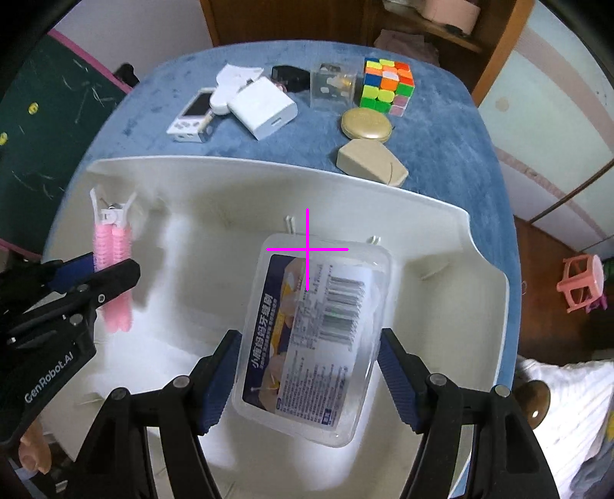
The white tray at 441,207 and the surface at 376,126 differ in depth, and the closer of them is the white tray at 441,207.
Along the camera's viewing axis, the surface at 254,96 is 0.184 m out.
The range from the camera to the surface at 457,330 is 0.121 m.
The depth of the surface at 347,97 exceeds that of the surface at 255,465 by 0.074 m.
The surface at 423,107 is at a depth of 0.228 m.
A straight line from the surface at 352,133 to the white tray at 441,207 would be 0.145 m long.
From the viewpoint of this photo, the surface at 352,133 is 0.201 m away.
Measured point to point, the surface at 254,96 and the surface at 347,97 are 0.106 m apart.
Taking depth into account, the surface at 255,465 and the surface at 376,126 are 0.325 m apart.
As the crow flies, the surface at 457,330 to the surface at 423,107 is 0.278 m.
